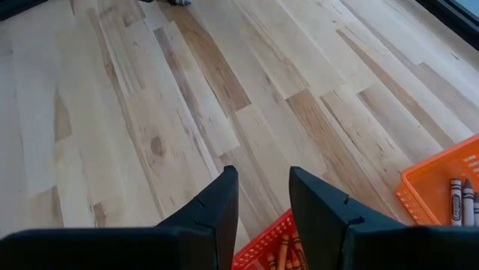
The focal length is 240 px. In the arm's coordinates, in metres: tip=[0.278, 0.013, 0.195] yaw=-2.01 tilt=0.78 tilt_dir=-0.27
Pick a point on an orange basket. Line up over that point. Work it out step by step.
Orange basket: at (439, 169)
Where the gripper would land: (280, 216)
Error right in the picture ≈ 0.194 m
Error up in the picture ≈ 0.051 m
Picture right, in the arm's axes = (cos(yaw), sin(yaw)) = (cos(-2.01), sin(-2.01)) = (-0.425, -0.905)
Picture up, in the arm's axes = (-sin(yaw), cos(yaw)) = (0.905, -0.425)
Move = error right × picture right + error up × picture up = 0.194 × (-0.425, -0.905) + 0.051 × (0.905, -0.425) = (-0.036, -0.197) m
Target = tip + move = (0.278, 0.013) + (-0.036, -0.197) = (0.242, -0.184) m
Distance to move = √((-0.036)² + (-0.197)²) = 0.200 m
Lined up to begin with (within 0.02 m)? 0.200 ≥ 0.02, so no
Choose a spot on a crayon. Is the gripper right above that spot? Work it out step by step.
Crayon: at (468, 193)
Where the gripper would land: (280, 216)
Error right in the picture ≈ 0.211 m
Error up in the picture ≈ 0.022 m
Picture right, in the arm's axes = (cos(yaw), sin(yaw)) = (cos(-2.01), sin(-2.01)) = (-0.425, -0.905)
Picture up, in the arm's axes = (-sin(yaw), cos(yaw)) = (0.905, -0.425)
Move = error right × picture right + error up × picture up = 0.211 × (-0.425, -0.905) + 0.022 × (0.905, -0.425) = (-0.070, -0.200) m
Target = tip + move = (0.278, 0.013) + (-0.070, -0.200) = (0.208, -0.187) m
Distance to move = √((-0.070)² + (-0.200)²) = 0.212 m
Lined up (within 0.02 m)? 0.212 ≥ 0.02, so no
